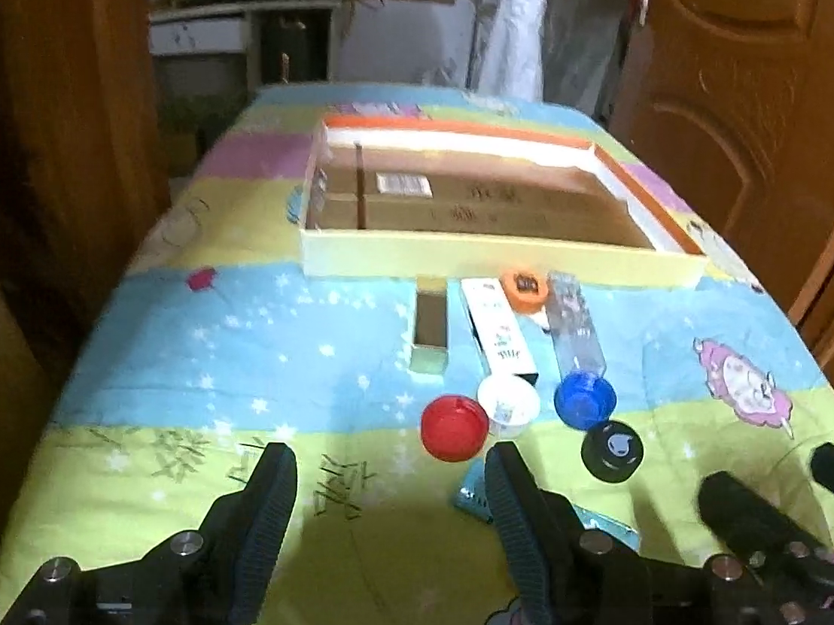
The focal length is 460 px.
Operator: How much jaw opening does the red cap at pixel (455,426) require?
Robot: 1.2 in.
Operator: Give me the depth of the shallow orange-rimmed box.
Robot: 15.7 in.
